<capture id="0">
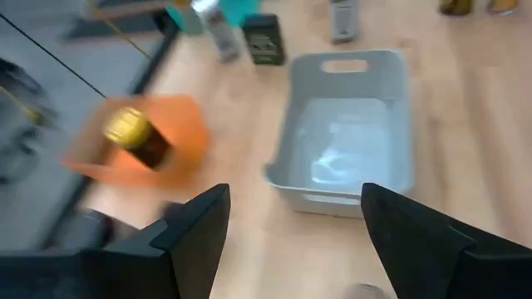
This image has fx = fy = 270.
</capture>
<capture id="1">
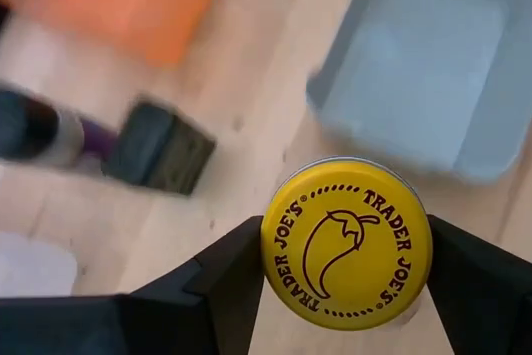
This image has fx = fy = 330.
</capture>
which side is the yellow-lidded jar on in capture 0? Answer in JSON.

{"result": "left"}

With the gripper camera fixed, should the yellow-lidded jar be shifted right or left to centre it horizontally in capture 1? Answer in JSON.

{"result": "left"}

